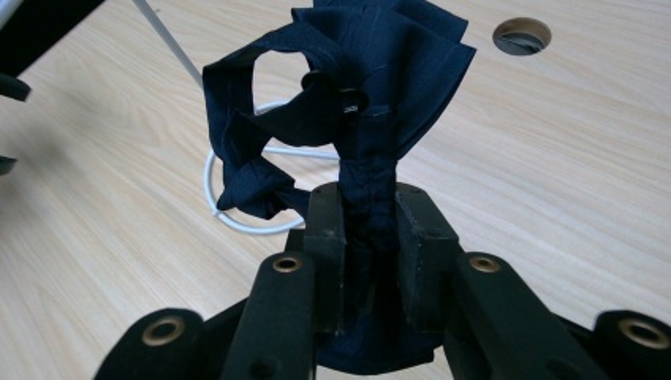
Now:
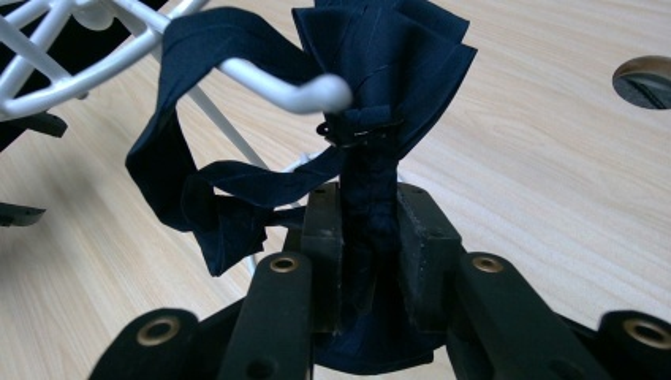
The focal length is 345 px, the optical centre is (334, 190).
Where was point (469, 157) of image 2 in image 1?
hidden
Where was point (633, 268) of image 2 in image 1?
[503, 168]
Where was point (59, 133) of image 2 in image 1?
[21, 97]
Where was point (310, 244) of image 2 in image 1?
on the gripper
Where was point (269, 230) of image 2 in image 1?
hidden
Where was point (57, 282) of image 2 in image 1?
[29, 234]
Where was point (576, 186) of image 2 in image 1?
[466, 114]
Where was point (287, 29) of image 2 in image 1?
[237, 7]
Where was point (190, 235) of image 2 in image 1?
[155, 181]
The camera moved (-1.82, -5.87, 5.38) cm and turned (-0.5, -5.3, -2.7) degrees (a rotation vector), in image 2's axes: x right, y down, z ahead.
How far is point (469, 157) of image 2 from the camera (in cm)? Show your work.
Same point in image 1: hidden, so can't triangulate
Depth by eye ≈ 25.5 cm
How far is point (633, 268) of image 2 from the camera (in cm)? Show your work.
Same point in image 1: (503, 168)
Lens distortion: small
Corrected for the turn = (503, 168) rotated by (0.5, 5.3, 2.7) degrees = (546, 173)
Parallax in y = 173 - 268 = -95 px
Pixels from centre = 173 - 190 = -17 px
Depth = (focal length × move down - pixels from centre × move ahead) / parallax = (345 × (-5.87) - (-17) × 5.38) / (-95) = (-2025.15 - (-91.46)) / (-95) = -1933.69 / (-95) = 20.4 cm
